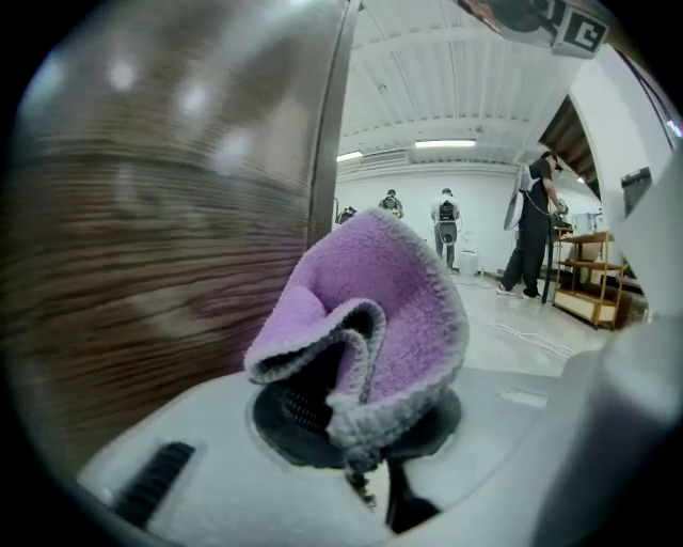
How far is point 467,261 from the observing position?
3.185 metres

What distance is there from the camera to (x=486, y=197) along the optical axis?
305.8cm

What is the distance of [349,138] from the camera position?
10.312ft

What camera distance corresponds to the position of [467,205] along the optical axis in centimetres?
333.3

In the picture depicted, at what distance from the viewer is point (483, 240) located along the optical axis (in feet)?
10.577

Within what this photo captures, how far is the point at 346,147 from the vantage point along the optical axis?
3.511 m

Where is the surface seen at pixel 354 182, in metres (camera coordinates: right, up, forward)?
(0.261, 2.787, 4.765)

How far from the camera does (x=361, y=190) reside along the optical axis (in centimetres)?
468.1

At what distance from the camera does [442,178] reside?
3544 mm

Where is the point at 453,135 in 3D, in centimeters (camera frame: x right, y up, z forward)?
(216.6, 274.4, 234.8)

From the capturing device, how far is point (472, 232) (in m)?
3.354

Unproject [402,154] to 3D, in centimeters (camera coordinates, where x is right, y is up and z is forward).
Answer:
(137.2, 282.0, 333.8)

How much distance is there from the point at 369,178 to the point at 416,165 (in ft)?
4.809

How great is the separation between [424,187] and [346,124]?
2504 millimetres

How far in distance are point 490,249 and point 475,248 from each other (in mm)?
389
